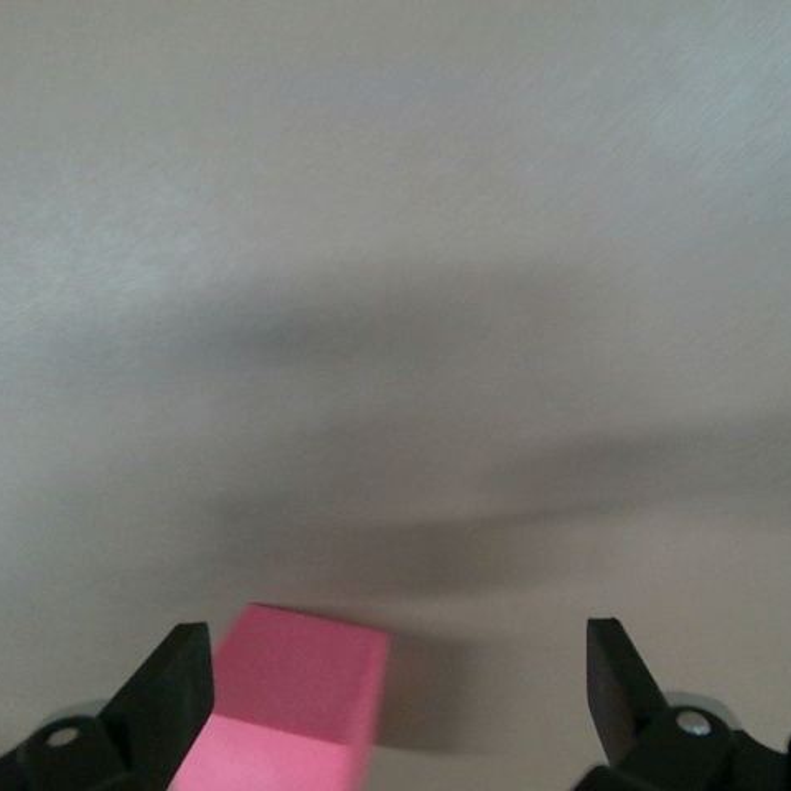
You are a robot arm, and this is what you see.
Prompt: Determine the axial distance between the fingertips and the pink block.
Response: Around 1.5 in to go.

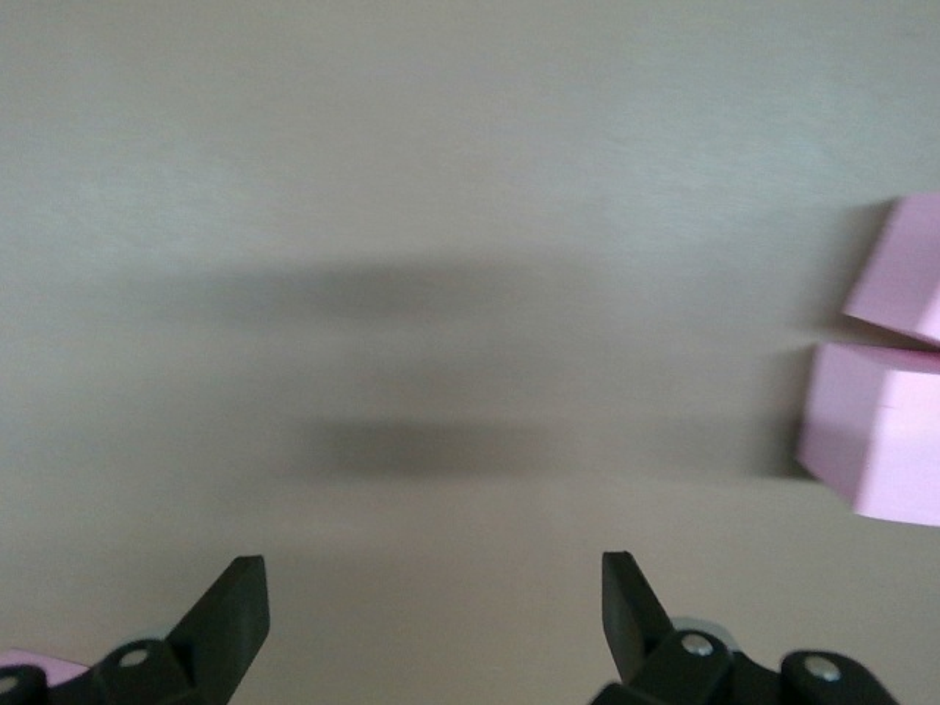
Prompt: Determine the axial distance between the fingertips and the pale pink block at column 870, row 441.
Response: Around 2.8 in to go.

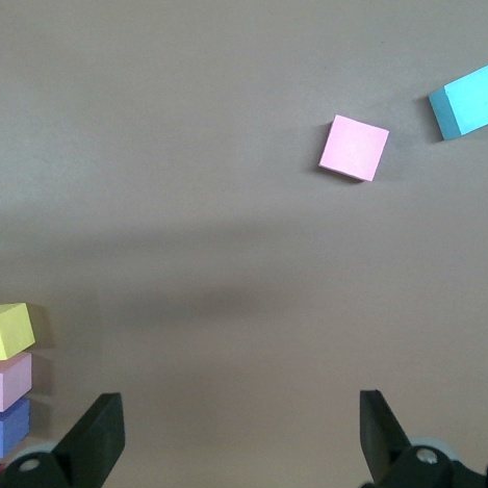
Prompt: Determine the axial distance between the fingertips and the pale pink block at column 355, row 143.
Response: Around 12.0 in to go.

